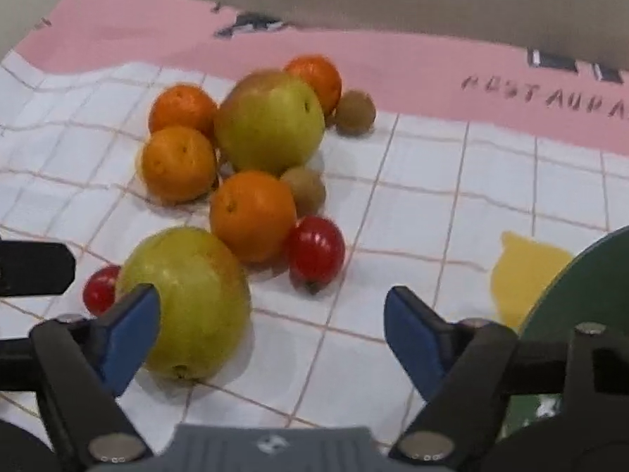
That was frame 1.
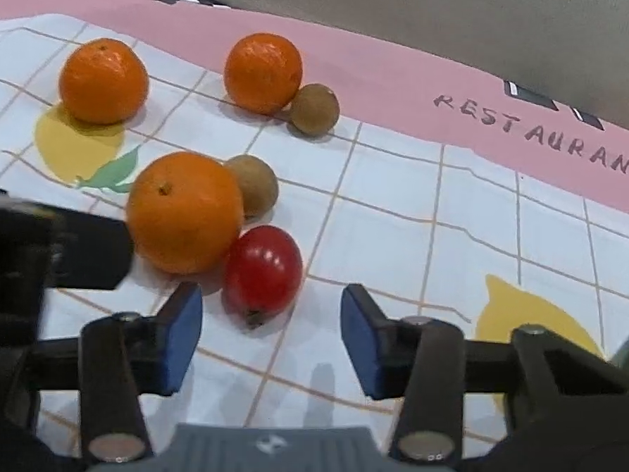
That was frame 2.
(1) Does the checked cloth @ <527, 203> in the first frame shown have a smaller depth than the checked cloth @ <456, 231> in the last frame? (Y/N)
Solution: N
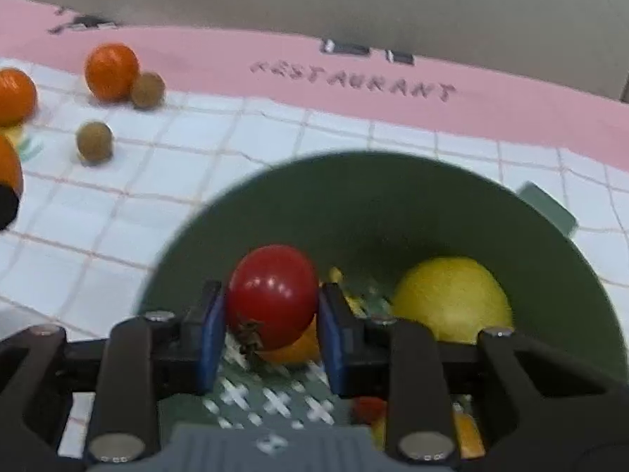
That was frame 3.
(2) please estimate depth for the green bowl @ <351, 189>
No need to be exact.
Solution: 10 in
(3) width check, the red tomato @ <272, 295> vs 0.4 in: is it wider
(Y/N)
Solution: Y
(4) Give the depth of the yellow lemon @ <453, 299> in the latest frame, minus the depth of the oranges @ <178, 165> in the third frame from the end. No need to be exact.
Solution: -4 in
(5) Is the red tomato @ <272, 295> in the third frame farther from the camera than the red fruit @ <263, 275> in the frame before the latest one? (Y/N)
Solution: N
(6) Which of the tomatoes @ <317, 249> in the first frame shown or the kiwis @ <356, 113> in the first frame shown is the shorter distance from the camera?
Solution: the tomatoes
